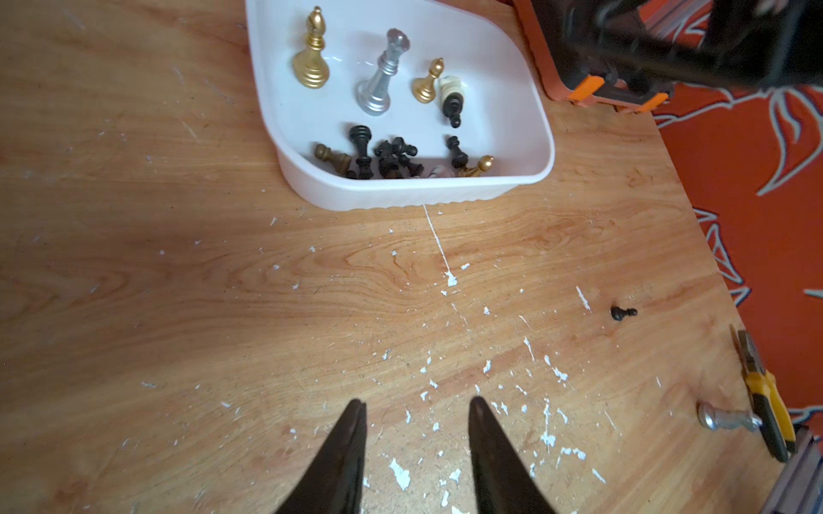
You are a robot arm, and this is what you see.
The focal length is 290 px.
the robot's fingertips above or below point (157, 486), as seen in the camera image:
above
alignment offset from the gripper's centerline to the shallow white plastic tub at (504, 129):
right: 95 millimeters, up: 54 millimeters
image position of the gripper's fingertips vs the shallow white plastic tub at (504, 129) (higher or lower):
lower
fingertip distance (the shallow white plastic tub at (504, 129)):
292 millimeters
